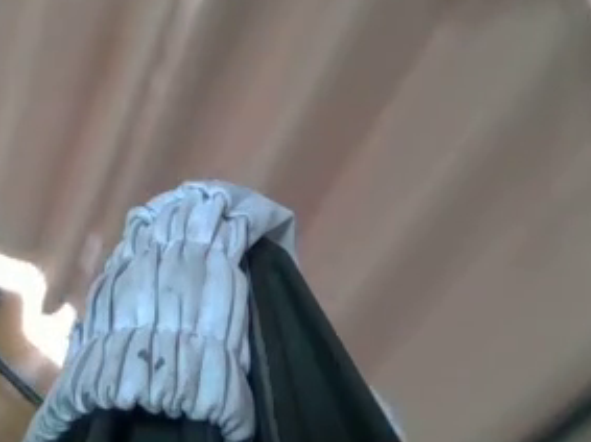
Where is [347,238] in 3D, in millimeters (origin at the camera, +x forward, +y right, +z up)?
(870, 61, -24)

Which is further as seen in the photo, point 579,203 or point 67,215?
point 67,215

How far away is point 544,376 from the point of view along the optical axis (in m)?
0.849

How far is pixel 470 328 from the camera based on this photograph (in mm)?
849

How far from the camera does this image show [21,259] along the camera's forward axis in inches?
42.81

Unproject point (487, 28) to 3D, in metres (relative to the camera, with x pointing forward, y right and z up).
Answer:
(0.727, 0.183, 0.188)

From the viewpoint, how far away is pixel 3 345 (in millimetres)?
1052

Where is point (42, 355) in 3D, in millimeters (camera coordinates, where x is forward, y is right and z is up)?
(1079, -426, -227)

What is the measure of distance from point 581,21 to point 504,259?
0.251 metres

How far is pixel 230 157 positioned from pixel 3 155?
0.388m

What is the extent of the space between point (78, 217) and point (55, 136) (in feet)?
0.453

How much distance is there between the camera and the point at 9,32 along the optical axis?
925 mm

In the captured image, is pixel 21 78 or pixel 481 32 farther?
pixel 21 78

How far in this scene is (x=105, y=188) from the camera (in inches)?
38.47

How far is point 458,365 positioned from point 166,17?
0.563 m

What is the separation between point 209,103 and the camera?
33.25 inches

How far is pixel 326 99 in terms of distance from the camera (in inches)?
31.41

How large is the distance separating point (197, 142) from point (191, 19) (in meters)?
0.151

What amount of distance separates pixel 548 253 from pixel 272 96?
0.352 m

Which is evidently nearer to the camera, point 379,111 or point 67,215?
point 379,111

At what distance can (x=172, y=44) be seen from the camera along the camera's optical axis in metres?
0.838
